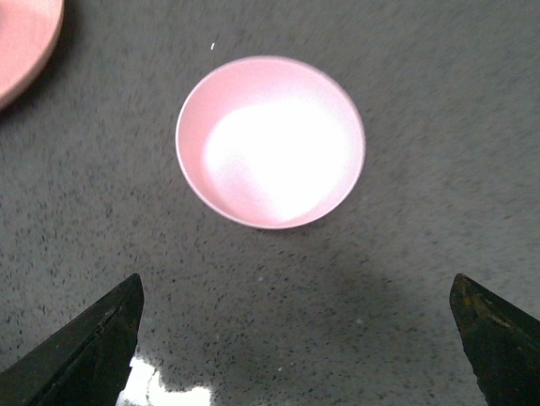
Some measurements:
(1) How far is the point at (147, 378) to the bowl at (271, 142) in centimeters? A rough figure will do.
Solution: 18 centimetres
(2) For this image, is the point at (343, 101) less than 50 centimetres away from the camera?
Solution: Yes
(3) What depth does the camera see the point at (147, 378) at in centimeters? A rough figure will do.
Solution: 23 centimetres
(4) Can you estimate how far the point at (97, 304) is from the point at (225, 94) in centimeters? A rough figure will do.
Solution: 21 centimetres
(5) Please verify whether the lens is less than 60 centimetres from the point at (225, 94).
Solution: Yes
